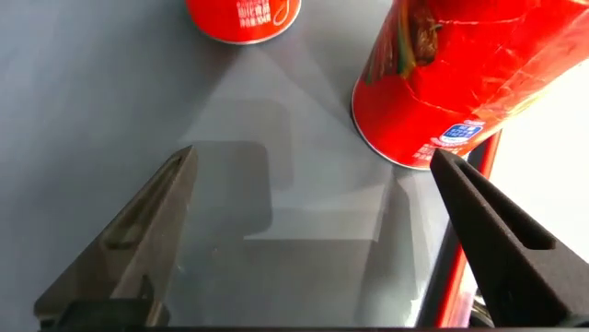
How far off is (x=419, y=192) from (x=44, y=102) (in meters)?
0.190

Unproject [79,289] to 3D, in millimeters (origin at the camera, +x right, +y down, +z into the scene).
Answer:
(-48, 26, 67)

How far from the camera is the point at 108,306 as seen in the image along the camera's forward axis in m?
0.064

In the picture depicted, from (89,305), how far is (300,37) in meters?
0.151

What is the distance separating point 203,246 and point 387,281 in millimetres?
78

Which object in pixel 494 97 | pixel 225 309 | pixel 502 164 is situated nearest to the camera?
pixel 494 97

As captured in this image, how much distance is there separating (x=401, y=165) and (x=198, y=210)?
0.310 feet

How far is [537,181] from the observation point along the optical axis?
145 mm

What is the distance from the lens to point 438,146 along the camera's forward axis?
12.1 cm

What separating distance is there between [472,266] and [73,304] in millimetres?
110

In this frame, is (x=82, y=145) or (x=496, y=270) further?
(x=82, y=145)

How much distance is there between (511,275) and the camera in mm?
80

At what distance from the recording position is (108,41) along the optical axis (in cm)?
16.5

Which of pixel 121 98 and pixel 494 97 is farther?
pixel 121 98

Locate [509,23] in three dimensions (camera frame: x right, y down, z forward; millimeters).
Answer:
(51, -35, 71)

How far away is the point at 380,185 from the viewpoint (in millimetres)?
136

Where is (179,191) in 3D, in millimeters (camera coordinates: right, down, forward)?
(-40, 7, 105)

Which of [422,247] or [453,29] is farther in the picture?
[422,247]

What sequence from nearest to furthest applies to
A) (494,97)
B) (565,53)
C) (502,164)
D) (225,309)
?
(565,53) → (494,97) → (225,309) → (502,164)

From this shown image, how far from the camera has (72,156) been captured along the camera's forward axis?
14.3 centimetres

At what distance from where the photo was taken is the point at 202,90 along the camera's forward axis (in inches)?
6.08

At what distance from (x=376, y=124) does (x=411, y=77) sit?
0.108 feet

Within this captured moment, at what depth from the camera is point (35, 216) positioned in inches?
5.23
